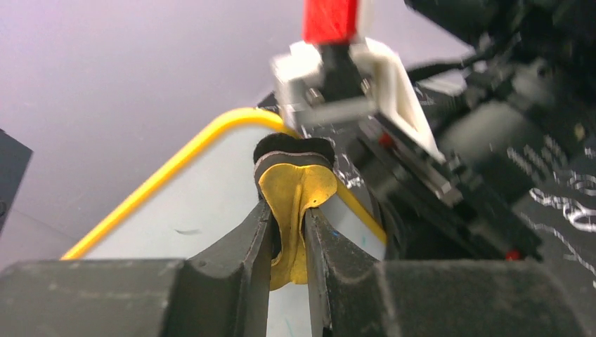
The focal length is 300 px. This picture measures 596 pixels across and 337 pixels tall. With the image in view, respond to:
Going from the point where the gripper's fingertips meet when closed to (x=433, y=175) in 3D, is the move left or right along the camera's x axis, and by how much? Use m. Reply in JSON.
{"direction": "right", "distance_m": 0.060}

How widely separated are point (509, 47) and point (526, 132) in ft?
0.151

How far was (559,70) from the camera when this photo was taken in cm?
12.7

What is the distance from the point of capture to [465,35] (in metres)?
0.156

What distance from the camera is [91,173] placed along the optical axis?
624 millimetres

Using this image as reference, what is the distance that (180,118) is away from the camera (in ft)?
2.224

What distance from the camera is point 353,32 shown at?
103mm

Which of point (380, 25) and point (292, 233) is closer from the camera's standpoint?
point (292, 233)

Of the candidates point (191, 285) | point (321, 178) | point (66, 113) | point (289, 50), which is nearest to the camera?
point (191, 285)

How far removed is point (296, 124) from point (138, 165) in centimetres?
65.3

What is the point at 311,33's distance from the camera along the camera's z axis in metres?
0.107

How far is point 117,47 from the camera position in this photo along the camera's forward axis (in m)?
0.549

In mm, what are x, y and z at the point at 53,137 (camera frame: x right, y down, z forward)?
(-443, -62, 556)

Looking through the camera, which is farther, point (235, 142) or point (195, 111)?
point (195, 111)

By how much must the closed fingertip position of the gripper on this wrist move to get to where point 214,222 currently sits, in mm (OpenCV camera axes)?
(-36, 8, 1)

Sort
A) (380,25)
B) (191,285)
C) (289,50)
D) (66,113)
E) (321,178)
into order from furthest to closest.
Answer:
(289,50) → (380,25) → (66,113) → (321,178) → (191,285)

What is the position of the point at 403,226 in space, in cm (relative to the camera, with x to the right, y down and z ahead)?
(5.2, 2.6, 14.4)

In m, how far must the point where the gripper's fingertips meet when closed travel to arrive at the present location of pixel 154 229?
0.067

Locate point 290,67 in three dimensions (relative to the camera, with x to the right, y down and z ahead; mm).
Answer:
(-1, -37, 107)

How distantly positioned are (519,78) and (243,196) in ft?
0.443

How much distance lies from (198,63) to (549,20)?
2.039 feet

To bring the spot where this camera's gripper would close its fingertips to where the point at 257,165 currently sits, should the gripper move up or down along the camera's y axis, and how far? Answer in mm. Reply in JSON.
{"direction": "up", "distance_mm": 20}

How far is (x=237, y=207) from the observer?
0.148m

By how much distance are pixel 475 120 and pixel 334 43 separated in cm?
8.0

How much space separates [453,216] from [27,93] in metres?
0.657

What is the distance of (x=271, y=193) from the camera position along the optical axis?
124 mm

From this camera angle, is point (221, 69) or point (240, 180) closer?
point (240, 180)
